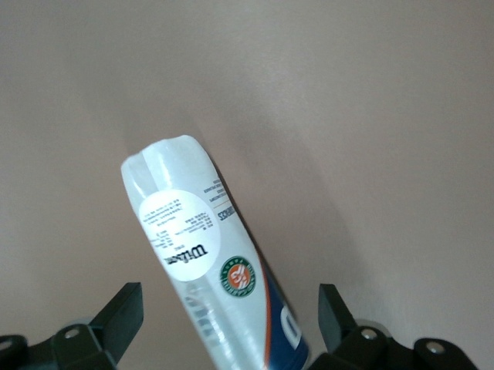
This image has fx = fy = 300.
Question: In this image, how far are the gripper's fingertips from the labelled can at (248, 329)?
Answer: 6.9 cm

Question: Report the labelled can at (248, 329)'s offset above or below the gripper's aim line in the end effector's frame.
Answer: down 4.6 cm

